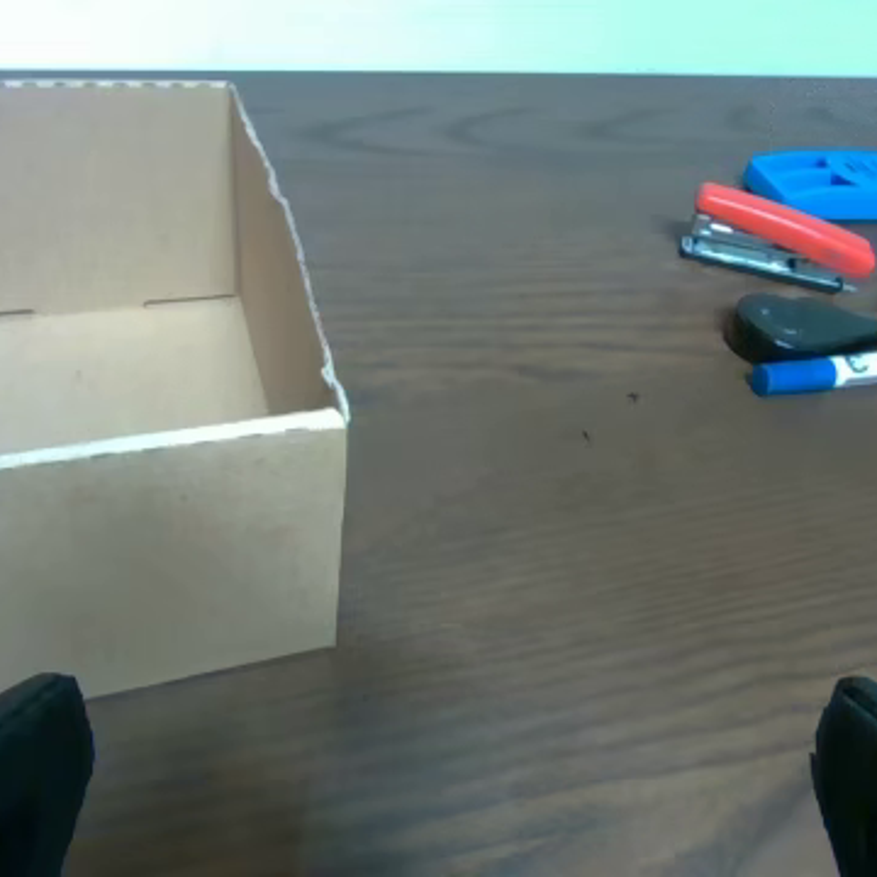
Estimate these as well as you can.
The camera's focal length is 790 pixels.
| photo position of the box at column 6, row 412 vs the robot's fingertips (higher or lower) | Higher |
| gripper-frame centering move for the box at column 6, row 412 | 16.8 centimetres to the left / 5.0 centimetres down |
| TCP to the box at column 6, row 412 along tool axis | 20.3 centimetres |
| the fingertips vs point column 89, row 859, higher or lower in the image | Higher |
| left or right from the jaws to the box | Left |
